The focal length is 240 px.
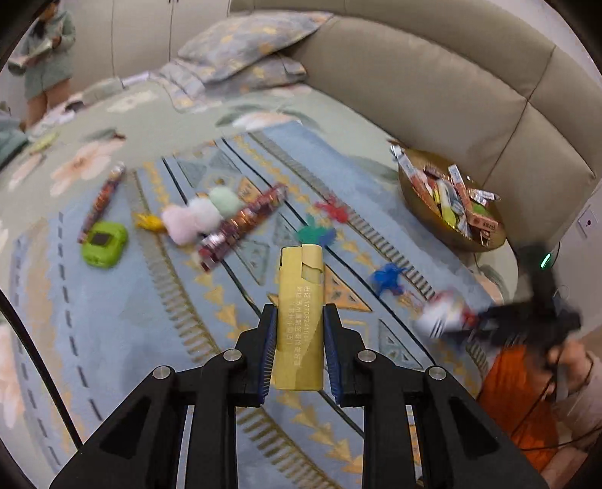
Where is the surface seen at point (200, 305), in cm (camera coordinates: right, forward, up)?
(-10.7, 22.8, -6.5)

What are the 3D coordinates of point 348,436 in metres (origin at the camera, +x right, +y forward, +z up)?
(0.048, 0.171, -0.191)

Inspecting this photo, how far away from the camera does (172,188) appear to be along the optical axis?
12.68 inches

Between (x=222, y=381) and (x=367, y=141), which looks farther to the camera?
(x=367, y=141)

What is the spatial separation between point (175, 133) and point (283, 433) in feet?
1.842

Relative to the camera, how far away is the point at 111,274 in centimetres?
21.9

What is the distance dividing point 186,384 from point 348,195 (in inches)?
14.51

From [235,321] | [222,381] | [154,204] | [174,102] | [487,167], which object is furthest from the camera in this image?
[174,102]

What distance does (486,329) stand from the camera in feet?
0.561

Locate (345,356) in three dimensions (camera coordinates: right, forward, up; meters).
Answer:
(0.016, 0.075, -0.040)

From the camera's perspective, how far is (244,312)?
0.235 metres

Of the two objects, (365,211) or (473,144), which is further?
(473,144)

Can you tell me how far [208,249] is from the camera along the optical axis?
0.256m

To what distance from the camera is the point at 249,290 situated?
0.252 m

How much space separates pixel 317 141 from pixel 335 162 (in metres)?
0.074

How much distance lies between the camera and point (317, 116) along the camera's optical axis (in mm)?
581

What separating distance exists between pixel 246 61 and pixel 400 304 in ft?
2.551

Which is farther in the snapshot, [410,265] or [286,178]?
[286,178]

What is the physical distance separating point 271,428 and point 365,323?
0.156 m

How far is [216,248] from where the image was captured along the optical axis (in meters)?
0.260

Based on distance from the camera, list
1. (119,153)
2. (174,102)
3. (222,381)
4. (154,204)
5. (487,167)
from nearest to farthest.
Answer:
1. (222,381)
2. (154,204)
3. (119,153)
4. (487,167)
5. (174,102)

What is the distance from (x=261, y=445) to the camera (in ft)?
0.504

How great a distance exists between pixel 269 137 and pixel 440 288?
0.432m
